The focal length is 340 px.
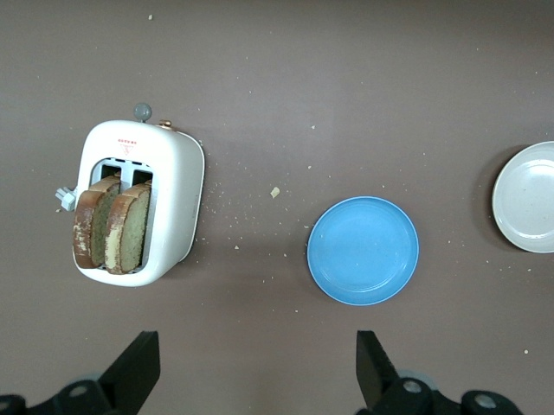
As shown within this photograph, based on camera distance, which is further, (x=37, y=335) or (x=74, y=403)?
(x=37, y=335)

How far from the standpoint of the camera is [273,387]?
0.648 metres

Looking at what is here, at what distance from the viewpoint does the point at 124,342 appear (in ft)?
2.071

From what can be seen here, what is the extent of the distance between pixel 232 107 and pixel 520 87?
0.506 metres

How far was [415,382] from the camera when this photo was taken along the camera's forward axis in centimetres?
10.4

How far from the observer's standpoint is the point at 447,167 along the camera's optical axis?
599 mm

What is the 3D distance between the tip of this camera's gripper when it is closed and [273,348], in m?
0.514

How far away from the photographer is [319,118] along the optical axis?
585mm

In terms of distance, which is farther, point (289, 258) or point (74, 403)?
point (289, 258)

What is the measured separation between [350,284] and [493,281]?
0.900 feet

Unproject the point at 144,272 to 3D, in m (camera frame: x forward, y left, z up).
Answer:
(0.450, 0.182, -0.083)

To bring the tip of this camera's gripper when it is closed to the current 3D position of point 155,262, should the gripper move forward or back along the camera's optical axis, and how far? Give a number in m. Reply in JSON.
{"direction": "forward", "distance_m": 0.285}

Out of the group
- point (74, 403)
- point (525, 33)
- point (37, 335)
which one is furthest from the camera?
point (37, 335)

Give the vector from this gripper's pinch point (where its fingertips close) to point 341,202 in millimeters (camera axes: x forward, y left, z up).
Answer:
(409, -115, 77)

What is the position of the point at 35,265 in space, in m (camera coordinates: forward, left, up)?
(0.609, 0.447, -0.100)

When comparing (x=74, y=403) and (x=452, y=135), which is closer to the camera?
(x=74, y=403)

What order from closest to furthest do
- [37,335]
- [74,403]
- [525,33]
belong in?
1. [74,403]
2. [525,33]
3. [37,335]

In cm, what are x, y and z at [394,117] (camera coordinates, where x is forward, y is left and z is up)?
(58.7, -20.1, 16.5)

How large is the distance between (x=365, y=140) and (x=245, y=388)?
0.521 metres

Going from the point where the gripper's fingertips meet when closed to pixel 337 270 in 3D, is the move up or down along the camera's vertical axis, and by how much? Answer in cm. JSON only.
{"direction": "down", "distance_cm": 4.5}

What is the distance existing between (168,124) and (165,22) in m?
0.183

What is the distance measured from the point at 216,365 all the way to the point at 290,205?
33.9 centimetres

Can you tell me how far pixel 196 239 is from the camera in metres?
0.608

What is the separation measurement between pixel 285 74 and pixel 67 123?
0.386 metres

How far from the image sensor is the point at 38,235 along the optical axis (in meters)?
0.602

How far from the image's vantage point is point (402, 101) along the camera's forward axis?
22.96 inches

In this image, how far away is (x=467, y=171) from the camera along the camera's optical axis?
60.0 centimetres
